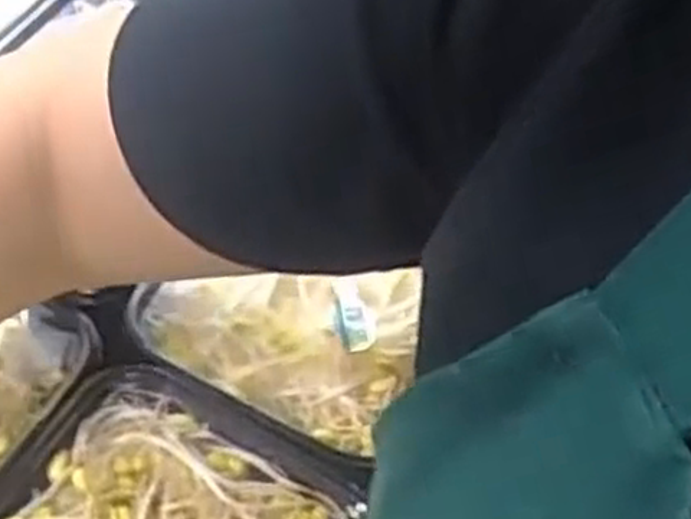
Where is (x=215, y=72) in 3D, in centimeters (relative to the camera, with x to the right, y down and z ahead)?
(-3.6, -5.2, 30.2)

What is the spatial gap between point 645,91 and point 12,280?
21.6cm

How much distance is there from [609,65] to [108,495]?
24.9 centimetres

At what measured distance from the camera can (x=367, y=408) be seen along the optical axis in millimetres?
431

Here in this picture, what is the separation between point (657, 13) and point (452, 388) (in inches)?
3.39

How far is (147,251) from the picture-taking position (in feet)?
1.192

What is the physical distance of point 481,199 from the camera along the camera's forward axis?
23.6cm

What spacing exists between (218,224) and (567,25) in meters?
0.127

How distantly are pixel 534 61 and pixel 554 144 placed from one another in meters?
0.017

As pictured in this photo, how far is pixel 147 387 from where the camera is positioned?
1.336ft

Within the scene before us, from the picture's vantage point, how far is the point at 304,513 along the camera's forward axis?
1.302 feet

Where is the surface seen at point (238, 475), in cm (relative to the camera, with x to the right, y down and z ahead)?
(-4.0, 7.8, 40.1)

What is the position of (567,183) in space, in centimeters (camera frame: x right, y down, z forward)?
(4.1, -1.5, 22.0)

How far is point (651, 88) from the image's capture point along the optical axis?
0.208 metres

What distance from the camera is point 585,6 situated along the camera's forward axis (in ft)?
0.691

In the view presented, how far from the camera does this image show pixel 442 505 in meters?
0.245

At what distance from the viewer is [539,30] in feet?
0.723
